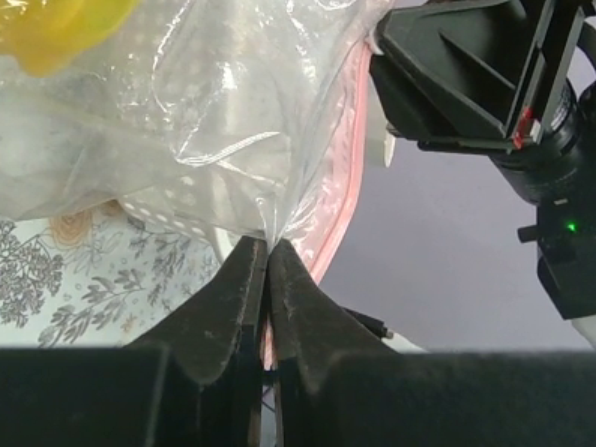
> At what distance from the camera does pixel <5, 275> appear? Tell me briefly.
Pixel <5, 275> sits 281 millimetres from the camera.
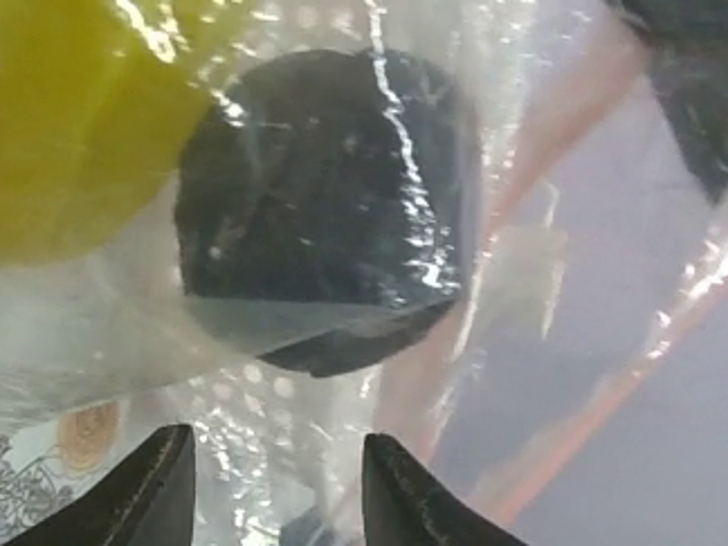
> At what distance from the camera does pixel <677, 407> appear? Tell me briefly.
Pixel <677, 407> sits 761 millimetres from the camera.
